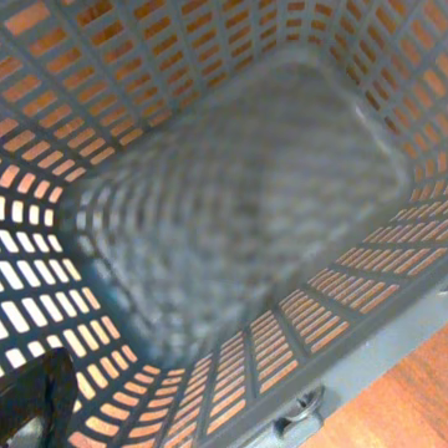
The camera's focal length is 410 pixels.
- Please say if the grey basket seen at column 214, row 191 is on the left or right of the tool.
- left
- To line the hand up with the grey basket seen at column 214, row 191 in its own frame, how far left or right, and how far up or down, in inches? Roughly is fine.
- 3 in to the left, 4 in down
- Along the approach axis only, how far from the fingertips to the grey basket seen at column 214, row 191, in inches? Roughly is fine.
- 14 in
